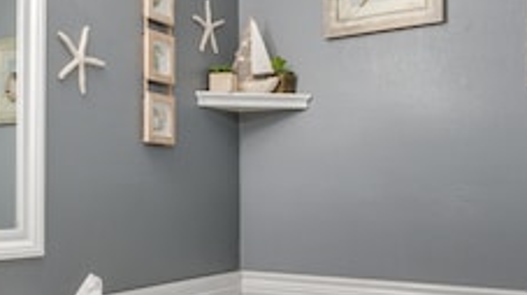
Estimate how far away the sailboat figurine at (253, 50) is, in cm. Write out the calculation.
Edges: (250, 17), (261, 93)
True span ≈ 26.0 cm
Span in the image = √((261 − 250)² + (93 − 17)²) = 77 px
Focal length ≈ 660 px
Depth = focal length × true span ÷ span in the image = 660 × 26.0 ÷ 77 = 222.9 cm
